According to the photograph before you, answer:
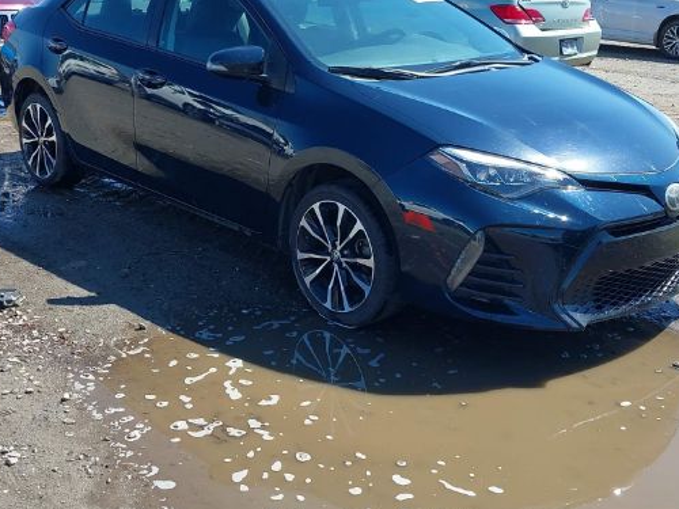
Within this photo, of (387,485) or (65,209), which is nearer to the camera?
(387,485)

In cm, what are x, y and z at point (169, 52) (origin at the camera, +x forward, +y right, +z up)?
(546, -99, 117)

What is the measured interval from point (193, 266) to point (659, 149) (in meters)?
2.58

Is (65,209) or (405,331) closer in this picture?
(405,331)

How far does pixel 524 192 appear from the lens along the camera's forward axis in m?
4.13

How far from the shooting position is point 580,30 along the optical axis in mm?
12224

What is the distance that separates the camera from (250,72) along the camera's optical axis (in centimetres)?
481

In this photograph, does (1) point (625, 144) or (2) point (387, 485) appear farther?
(1) point (625, 144)

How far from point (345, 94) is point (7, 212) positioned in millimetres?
3042

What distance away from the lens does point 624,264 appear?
4.24m

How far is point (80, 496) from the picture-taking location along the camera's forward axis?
3391mm

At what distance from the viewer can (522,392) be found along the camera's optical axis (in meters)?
4.24

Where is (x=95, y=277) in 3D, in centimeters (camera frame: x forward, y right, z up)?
(535, -138, -13)

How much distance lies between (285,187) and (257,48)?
731mm

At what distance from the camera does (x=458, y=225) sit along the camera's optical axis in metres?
4.14

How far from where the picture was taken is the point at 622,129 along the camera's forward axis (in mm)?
4644

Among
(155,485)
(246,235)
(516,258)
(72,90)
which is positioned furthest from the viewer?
(72,90)

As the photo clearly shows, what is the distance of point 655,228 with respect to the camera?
171 inches

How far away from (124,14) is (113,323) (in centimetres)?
215

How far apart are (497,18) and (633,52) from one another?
241 inches

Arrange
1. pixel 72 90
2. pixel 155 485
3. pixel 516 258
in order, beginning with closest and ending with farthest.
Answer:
pixel 155 485 → pixel 516 258 → pixel 72 90

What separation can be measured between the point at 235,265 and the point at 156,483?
2.21 meters

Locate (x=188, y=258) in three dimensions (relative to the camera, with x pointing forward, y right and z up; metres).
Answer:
(5.65, -0.90, -0.02)
